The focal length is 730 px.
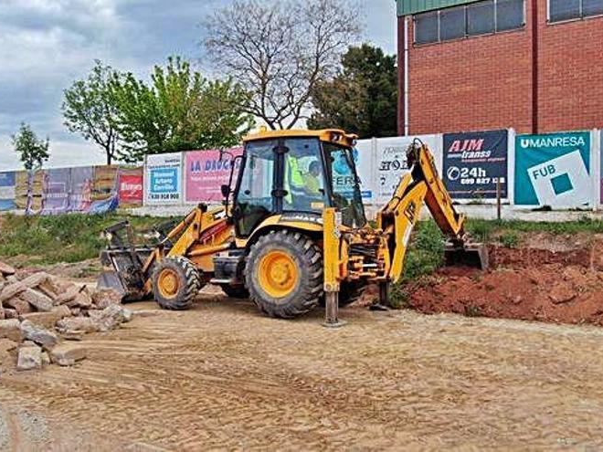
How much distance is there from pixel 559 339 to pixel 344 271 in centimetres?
298

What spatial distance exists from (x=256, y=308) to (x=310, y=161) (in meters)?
2.84

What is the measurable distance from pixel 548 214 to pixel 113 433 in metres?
14.5

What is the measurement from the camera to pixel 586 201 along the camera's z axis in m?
18.0

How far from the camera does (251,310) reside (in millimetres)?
12003

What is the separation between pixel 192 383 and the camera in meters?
7.18

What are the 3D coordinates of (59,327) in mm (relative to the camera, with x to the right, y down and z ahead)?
(-3247, 1363, 9833)

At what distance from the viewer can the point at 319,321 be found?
34.9ft

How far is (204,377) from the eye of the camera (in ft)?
24.3

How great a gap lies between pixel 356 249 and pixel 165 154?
1853cm

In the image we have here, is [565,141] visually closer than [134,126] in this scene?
Yes

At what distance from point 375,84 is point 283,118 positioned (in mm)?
8229

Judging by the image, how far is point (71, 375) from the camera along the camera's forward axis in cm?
763

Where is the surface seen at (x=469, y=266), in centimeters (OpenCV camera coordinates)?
(296, 71, 1276)

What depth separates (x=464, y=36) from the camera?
2684 centimetres

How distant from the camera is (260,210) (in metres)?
11.4

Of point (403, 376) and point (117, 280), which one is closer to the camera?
point (403, 376)

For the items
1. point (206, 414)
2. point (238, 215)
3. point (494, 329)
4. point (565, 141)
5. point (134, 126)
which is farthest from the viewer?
point (134, 126)

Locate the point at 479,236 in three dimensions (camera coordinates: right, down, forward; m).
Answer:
(3.98, 0.25, 16.19)

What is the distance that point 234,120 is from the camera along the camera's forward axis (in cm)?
3639

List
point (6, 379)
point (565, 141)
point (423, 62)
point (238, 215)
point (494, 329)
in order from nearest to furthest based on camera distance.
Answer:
point (6, 379) < point (494, 329) < point (238, 215) < point (565, 141) < point (423, 62)

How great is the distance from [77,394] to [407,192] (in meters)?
5.99

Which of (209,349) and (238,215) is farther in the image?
(238,215)
